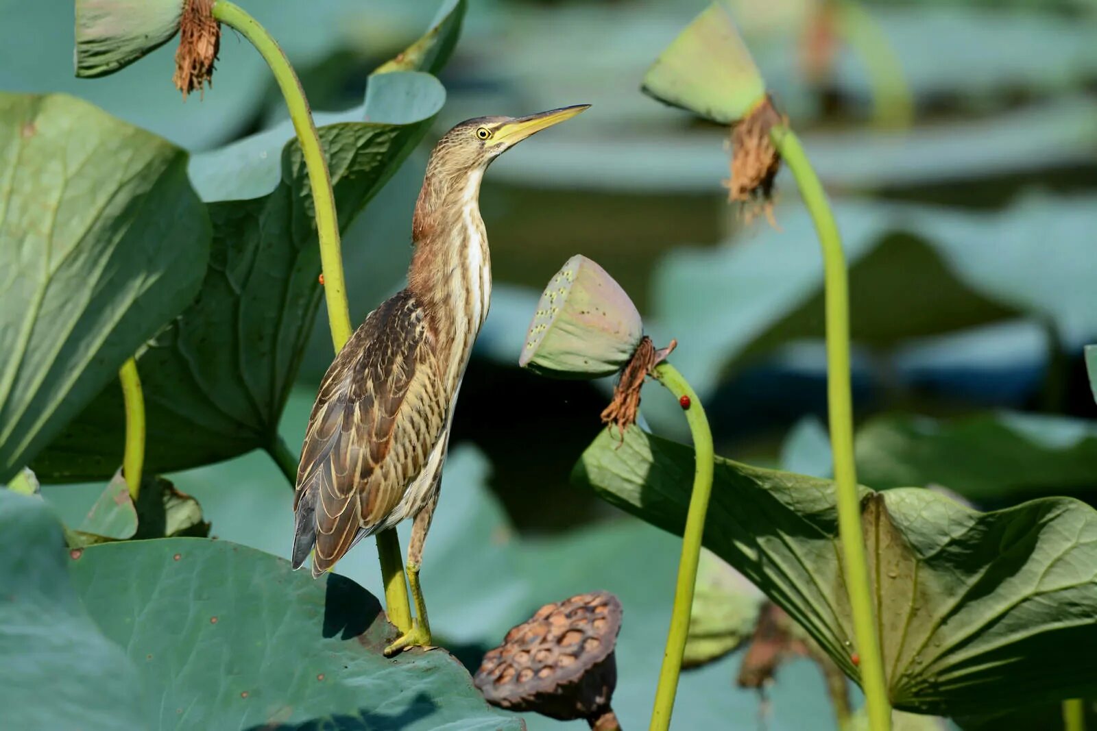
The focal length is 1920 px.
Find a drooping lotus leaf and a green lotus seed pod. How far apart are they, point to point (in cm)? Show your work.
Drooping lotus leaf: pixel (252, 287), depth ≈ 133.5 cm
Green lotus seed pod: pixel (581, 325), depth ≈ 108.2 cm
Offset in the image plane ≈ 22.7 cm
Depth offset = 133.5 - 108.2 = 25.3 cm
Distance = sqrt(offset in the image plane^2 + depth offset^2) = sqrt(22.7^2 + 25.3^2) = 34.0 cm
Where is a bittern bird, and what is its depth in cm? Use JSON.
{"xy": [407, 372], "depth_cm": 116.2}
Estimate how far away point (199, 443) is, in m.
1.405
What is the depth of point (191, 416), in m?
1.380
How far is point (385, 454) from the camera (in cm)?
115.3
